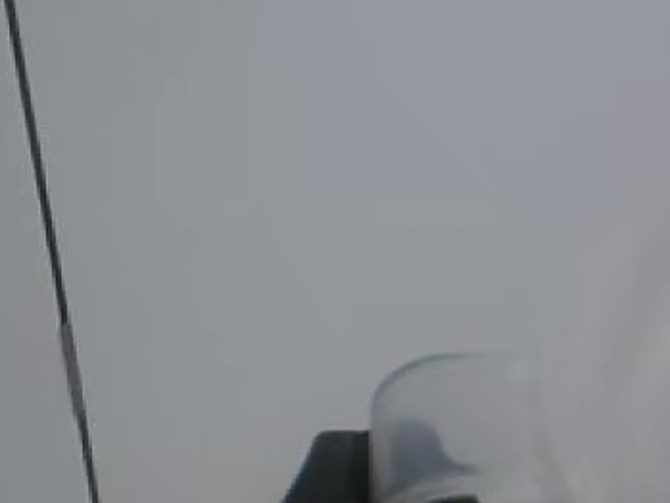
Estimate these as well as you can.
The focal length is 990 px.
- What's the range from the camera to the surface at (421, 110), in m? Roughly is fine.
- about 0.43 m
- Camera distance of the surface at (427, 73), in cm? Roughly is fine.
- about 43 cm
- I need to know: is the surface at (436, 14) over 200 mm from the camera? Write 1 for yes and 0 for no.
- 1
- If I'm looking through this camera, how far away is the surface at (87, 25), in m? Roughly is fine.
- about 0.40 m
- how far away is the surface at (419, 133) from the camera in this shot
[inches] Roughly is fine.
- about 17 in
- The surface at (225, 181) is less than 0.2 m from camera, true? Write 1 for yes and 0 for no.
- 0
